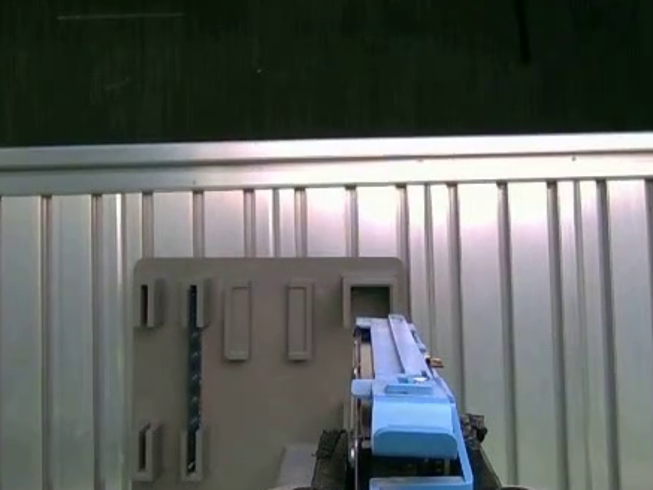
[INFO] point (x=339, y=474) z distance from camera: 0.134 m
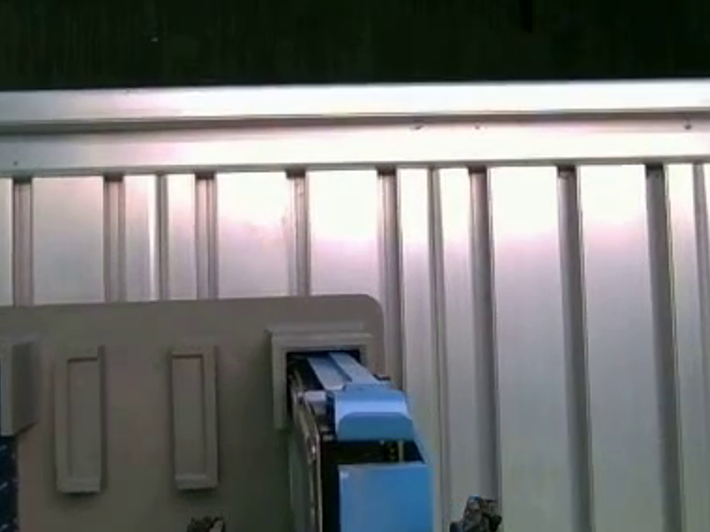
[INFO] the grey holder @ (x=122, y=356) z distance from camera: 0.302 m
